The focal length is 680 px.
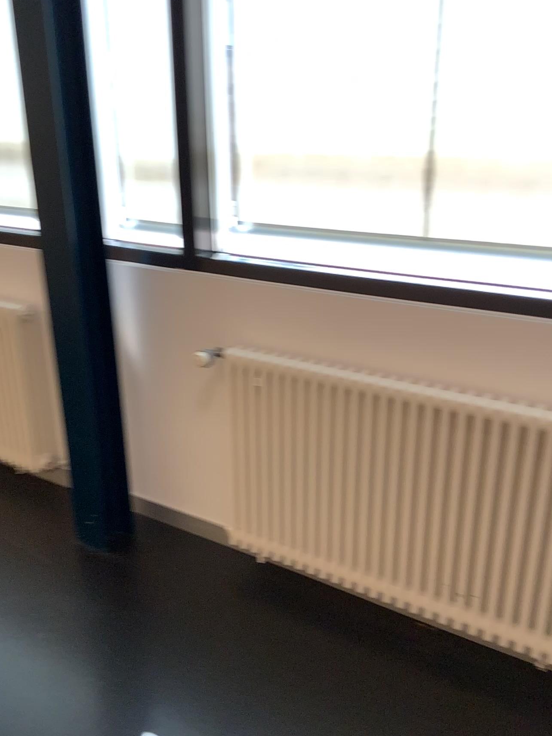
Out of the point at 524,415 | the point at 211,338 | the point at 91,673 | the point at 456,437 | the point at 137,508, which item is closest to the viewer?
the point at 524,415

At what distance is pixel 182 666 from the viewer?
6.73ft

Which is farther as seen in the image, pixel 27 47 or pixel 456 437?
pixel 27 47

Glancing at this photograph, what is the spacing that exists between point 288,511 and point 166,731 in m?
0.74

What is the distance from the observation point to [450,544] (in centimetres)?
201

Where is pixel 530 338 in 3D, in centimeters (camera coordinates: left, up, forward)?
(-67, 8, 180)

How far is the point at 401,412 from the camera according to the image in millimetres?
1947

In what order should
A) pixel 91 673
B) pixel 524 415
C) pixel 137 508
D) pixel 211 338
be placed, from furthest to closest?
pixel 137 508 > pixel 211 338 > pixel 91 673 > pixel 524 415

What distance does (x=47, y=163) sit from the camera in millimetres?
2264

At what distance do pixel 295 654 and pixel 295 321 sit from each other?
1.03 metres

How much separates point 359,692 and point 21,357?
1.82 m

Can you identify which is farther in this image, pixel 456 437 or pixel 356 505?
pixel 356 505

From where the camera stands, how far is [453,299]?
189 cm

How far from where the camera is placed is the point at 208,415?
91.4 inches

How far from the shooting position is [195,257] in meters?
2.32

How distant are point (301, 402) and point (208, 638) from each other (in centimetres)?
81

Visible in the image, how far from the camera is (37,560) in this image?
8.32 feet

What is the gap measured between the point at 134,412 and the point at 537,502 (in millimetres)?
1512

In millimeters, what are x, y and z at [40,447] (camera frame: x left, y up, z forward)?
(970, -328, 2833)

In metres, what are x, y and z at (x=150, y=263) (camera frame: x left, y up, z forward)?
(0.44, 0.36, 2.39)

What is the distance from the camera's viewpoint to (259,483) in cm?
228

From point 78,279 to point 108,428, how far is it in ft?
1.99
